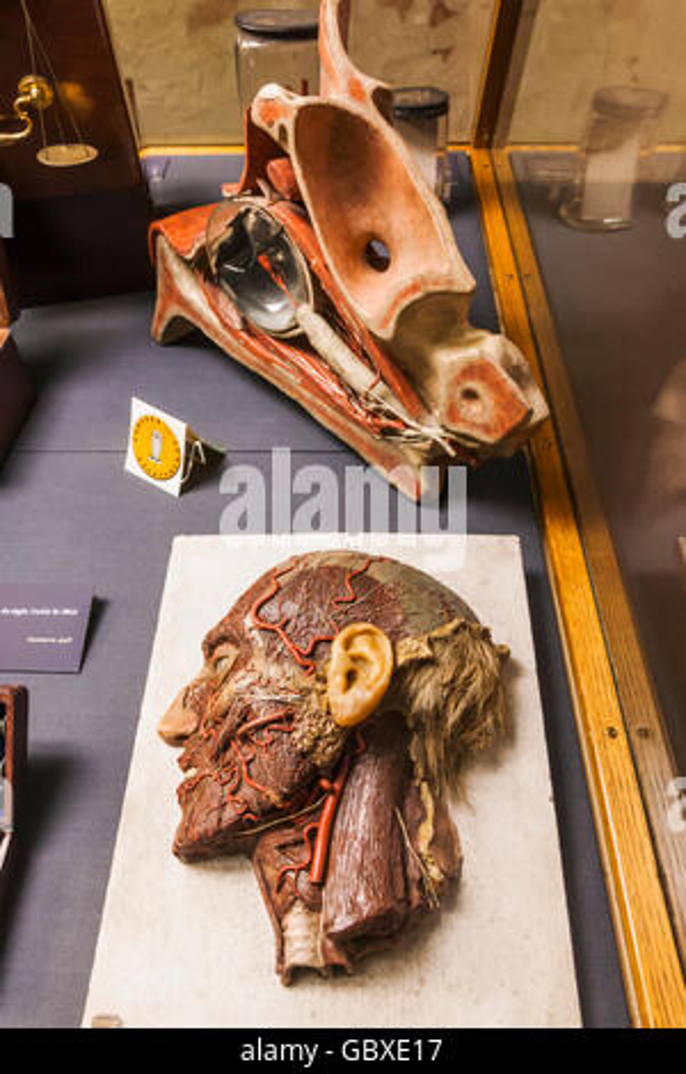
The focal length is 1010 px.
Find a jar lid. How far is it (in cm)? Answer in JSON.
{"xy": [280, 23], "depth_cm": 109.2}
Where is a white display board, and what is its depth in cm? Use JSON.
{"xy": [222, 906], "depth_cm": 63.4}
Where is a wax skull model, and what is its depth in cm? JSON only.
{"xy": [337, 748], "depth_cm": 60.2}
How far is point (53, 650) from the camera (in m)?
0.772
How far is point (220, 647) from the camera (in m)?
0.692
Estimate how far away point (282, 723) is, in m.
0.614
